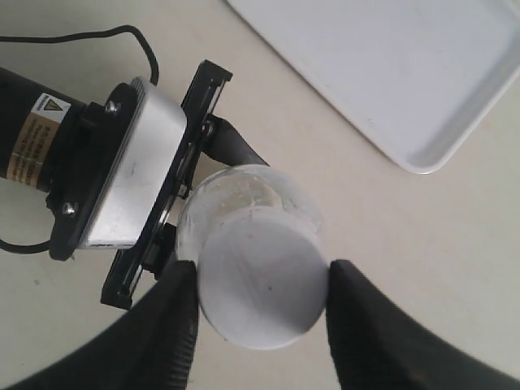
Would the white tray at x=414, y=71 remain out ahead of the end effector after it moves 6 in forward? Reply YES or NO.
YES.
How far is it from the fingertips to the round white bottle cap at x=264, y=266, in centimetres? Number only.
0.8
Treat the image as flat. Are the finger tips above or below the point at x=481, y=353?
Above.
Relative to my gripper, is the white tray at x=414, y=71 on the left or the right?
right
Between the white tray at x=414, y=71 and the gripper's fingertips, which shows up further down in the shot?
The gripper's fingertips.
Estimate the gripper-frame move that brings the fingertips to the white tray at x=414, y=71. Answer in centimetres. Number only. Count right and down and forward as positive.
[14.7, -3.7, 28.5]
